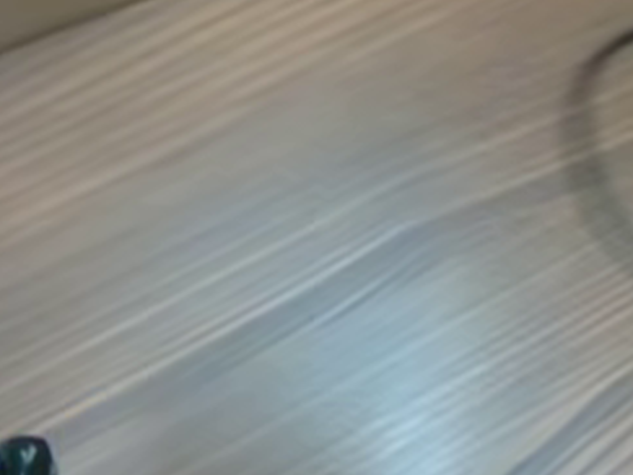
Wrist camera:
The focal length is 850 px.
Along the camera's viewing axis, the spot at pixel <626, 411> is 34.5 cm out.
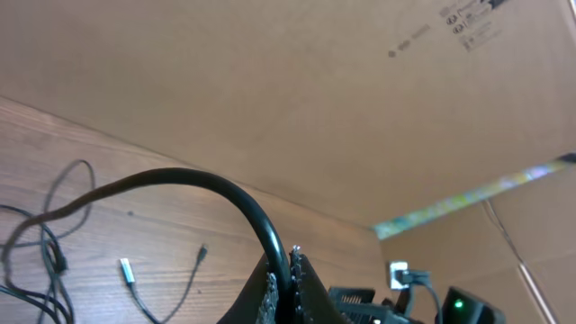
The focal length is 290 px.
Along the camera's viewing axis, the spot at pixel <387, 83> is 59.0 cm out.
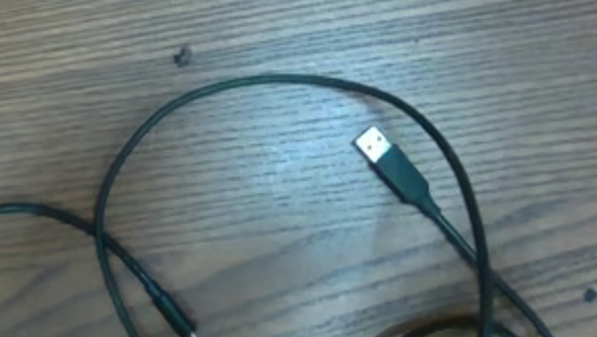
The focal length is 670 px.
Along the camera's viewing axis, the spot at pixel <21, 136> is 30.1 cm out.
